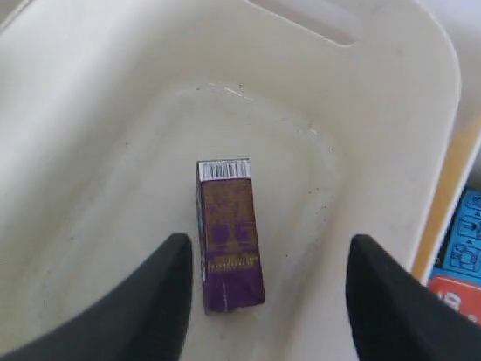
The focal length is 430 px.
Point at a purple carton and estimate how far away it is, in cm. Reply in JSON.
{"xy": [229, 232], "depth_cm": 23.8}
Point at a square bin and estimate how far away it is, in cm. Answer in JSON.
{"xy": [418, 88], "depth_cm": 20.4}
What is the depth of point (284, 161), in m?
0.316
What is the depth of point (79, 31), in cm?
21.2
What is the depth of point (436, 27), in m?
0.204
